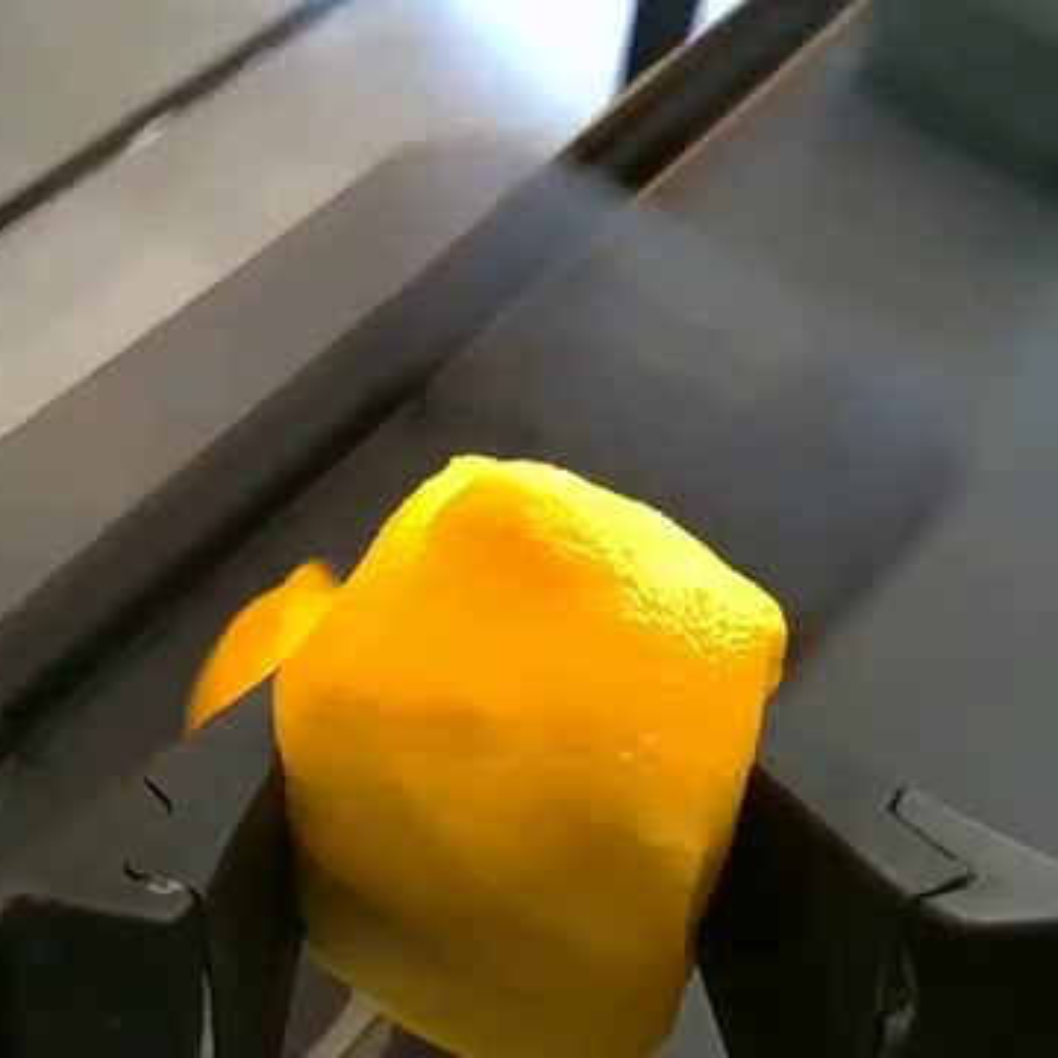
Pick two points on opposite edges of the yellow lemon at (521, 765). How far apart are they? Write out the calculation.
Real size ≈ 3.8 cm
Edge pixels: (273, 687), (730, 831)
Apparent size = √((730 − 273)² + (831 − 687)²) = 479 px
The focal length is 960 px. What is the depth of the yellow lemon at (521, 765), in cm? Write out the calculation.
Distance from the camera = focal length × real size ÷ apparent size = 960 × 3.8 ÷ 479 = 7.6 cm
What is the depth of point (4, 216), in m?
1.61
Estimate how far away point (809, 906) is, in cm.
7.1
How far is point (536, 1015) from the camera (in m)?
0.08
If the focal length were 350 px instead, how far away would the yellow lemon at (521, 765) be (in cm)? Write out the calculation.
Distance from the camera = focal length × real size ÷ apparent size = 350 × 3.8 ÷ 479 = 2.8 cm
